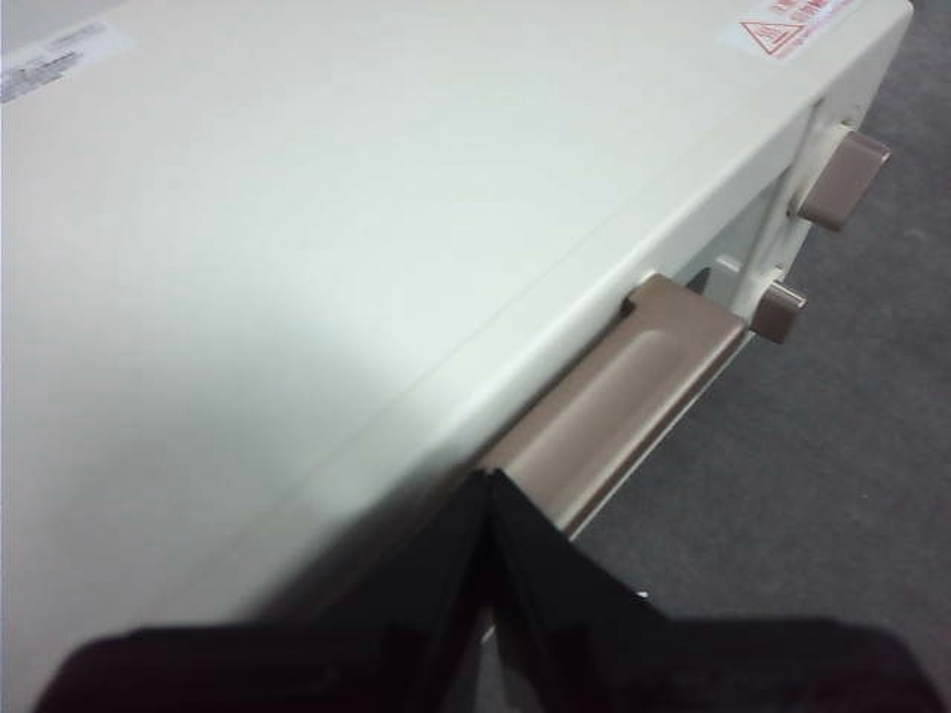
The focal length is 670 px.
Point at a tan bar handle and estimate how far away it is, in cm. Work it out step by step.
Location: (623, 392)
Endpoints: (578, 362), (660, 435)
Apparent size = √((660 - 578)² + (435 - 362)²) = 110 px
True size ≈ 2.5 cm
Depth = focal length · true size / apparent size = 670 · 2.5 / 110 = 15.2 cm
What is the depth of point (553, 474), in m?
0.14
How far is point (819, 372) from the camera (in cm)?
38.2
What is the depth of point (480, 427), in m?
0.14
